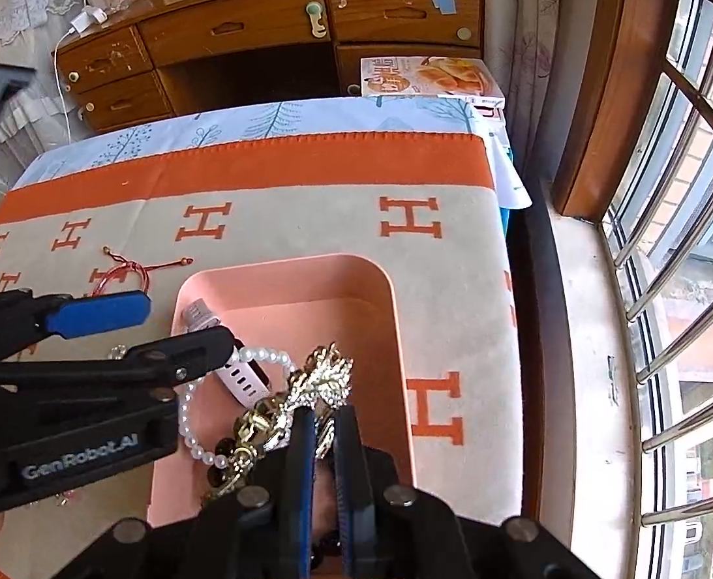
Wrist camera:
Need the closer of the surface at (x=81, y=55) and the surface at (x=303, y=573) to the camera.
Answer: The surface at (x=303, y=573)
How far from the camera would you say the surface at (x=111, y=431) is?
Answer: Approx. 8.2 centimetres
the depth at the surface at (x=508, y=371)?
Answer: Approx. 22.8 centimetres
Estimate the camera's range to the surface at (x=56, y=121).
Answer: Approx. 94.4 centimetres
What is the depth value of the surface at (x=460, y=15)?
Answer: Approx. 68.6 centimetres
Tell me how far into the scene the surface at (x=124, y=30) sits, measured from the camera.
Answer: Approx. 74.5 centimetres
